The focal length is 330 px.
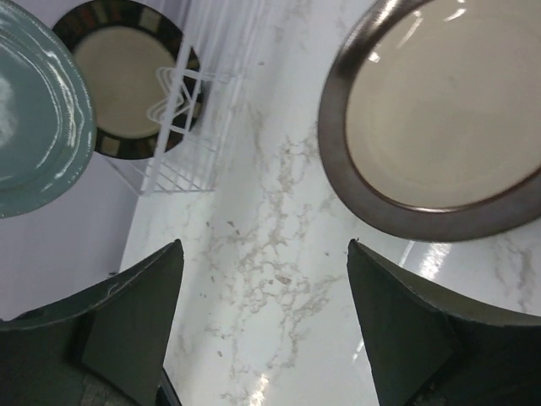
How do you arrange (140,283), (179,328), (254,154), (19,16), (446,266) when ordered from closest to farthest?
(140,283), (446,266), (19,16), (254,154), (179,328)

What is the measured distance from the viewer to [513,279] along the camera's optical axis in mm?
226

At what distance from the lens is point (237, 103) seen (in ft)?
1.62

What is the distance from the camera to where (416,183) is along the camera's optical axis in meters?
0.28

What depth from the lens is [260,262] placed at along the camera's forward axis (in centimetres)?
41.9

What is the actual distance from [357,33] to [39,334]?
328 millimetres

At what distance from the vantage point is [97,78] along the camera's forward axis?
0.47 m

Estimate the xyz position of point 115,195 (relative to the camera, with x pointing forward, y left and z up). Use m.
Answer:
(0.767, 0.358, 0.019)

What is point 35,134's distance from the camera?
0.34m

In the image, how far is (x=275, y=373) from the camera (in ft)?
1.25

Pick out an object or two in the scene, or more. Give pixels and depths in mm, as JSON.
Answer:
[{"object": "beige-centred brown plate", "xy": [448, 118], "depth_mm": 268}]

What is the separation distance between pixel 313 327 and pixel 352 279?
0.748 feet

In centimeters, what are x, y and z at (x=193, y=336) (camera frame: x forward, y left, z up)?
(51.9, 12.0, -20.9)

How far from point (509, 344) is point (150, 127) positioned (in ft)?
1.81

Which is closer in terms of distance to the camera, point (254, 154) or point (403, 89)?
point (403, 89)

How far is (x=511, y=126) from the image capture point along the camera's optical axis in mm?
234

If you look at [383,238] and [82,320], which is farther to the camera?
[383,238]

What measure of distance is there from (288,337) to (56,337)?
13.45 inches
